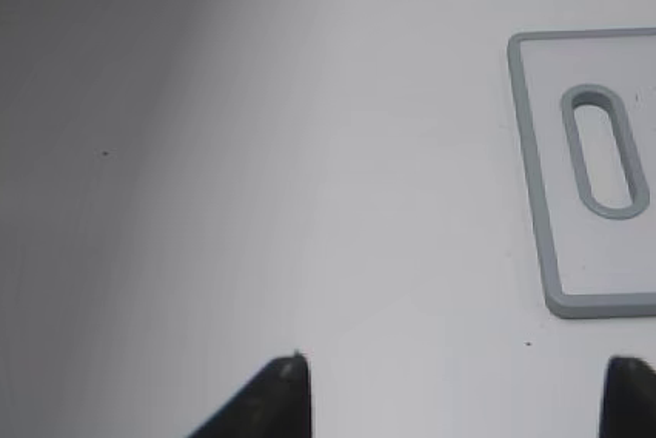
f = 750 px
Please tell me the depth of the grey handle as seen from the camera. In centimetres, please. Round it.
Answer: 49 cm
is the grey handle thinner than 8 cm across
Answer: Yes
